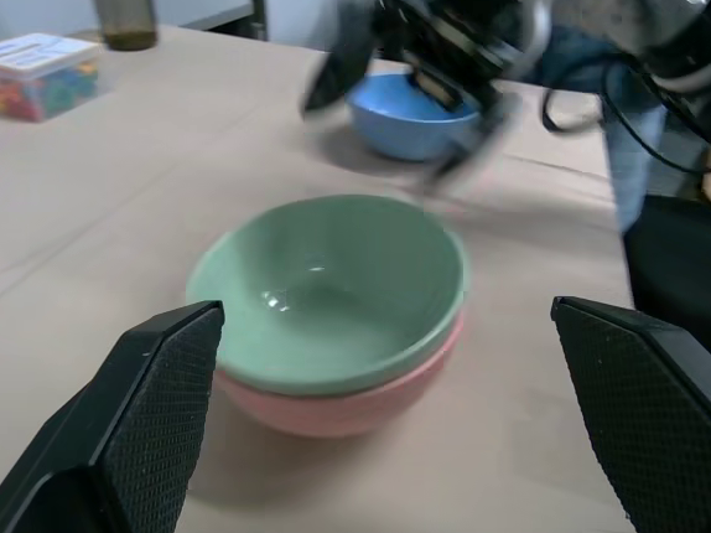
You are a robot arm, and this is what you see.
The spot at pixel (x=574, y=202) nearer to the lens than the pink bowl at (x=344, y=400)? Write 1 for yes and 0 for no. 0
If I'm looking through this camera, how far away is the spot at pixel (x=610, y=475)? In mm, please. 82mm.
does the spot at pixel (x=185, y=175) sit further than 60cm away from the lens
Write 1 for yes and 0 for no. 0
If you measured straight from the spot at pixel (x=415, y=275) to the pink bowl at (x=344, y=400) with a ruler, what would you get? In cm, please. roughly 10.1cm
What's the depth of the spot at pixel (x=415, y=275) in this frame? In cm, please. Around 26.7cm.
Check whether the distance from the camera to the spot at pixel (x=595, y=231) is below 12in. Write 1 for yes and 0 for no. 0
